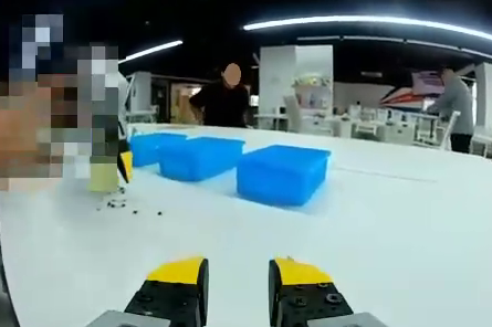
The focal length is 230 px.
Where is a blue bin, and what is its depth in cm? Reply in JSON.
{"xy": [201, 158], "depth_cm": 40.5}
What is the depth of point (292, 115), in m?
2.52
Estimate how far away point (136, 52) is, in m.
4.53
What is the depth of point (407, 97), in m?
4.05
